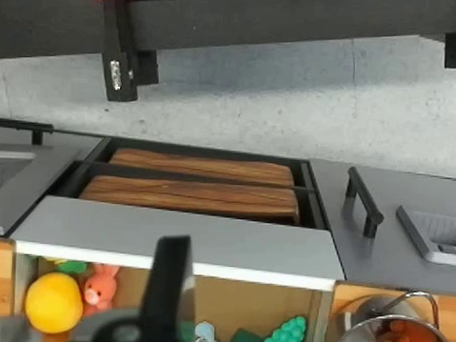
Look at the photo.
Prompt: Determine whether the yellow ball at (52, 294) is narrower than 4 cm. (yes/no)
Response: No

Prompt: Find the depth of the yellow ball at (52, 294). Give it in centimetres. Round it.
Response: 72 cm

